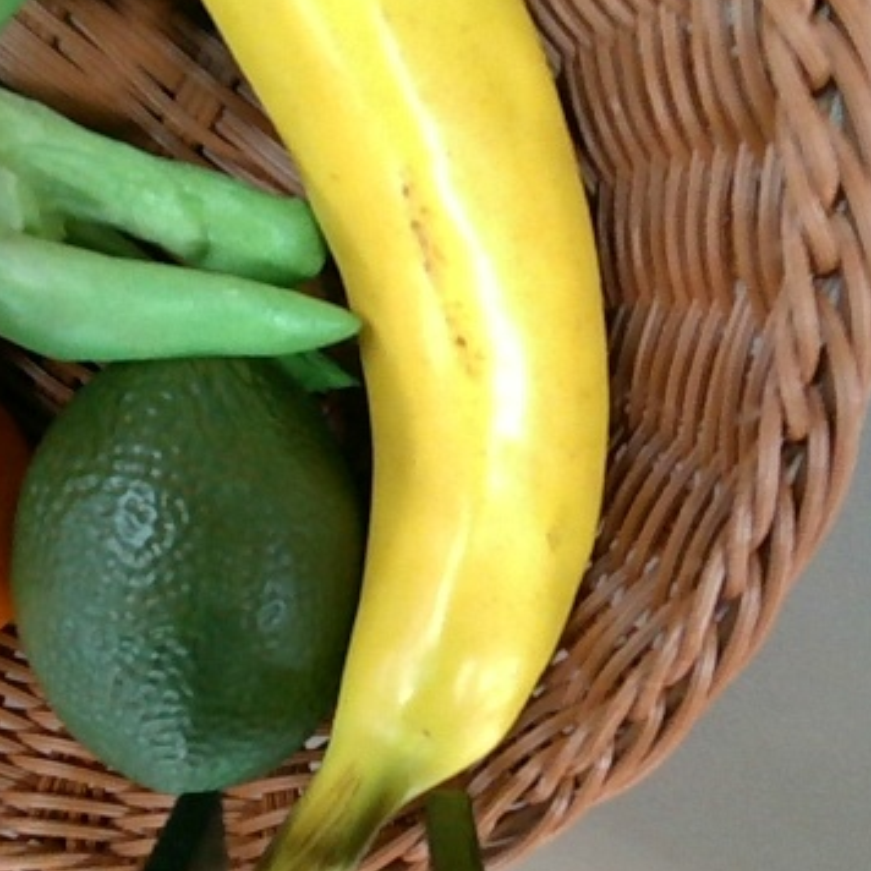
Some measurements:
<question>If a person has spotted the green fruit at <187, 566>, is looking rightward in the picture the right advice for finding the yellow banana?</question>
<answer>yes</answer>
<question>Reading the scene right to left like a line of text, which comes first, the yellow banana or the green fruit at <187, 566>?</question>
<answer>the yellow banana</answer>
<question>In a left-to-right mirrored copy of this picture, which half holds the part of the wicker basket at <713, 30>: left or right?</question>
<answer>left</answer>
